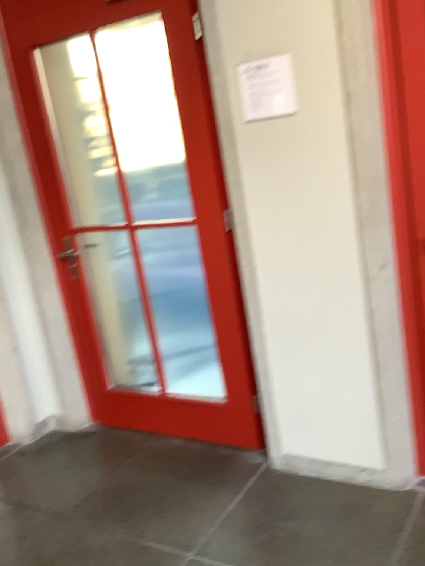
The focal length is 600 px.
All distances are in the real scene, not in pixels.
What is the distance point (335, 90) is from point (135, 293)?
1462 millimetres

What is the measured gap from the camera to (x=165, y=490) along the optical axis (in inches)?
104

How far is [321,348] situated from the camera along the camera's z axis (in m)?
2.40

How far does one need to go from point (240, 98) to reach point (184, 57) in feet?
1.11

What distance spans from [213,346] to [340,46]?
1428mm

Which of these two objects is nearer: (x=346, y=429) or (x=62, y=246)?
(x=346, y=429)

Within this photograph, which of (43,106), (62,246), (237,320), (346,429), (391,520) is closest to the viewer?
(391,520)

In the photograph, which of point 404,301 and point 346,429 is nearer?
point 404,301

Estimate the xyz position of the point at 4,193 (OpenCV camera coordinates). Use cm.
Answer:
(-107, -46, 312)

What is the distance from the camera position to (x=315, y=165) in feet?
7.17

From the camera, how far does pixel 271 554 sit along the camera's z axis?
2.14 meters

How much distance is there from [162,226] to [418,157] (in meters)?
1.17

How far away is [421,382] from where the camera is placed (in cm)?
228

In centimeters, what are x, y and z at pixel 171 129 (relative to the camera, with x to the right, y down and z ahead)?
(-18, -65, 253)

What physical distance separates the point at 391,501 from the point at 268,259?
1045 millimetres

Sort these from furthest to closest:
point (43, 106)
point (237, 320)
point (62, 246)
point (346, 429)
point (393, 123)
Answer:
1. point (62, 246)
2. point (43, 106)
3. point (237, 320)
4. point (346, 429)
5. point (393, 123)

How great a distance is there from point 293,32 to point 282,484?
179 cm

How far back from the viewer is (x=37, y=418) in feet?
11.3

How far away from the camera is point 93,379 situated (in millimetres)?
3287

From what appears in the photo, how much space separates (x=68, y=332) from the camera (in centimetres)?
319

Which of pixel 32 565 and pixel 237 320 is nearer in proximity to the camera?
pixel 32 565

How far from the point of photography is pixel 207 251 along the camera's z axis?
8.64 feet

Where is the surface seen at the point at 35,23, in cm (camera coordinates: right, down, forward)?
(-82, -120, 275)
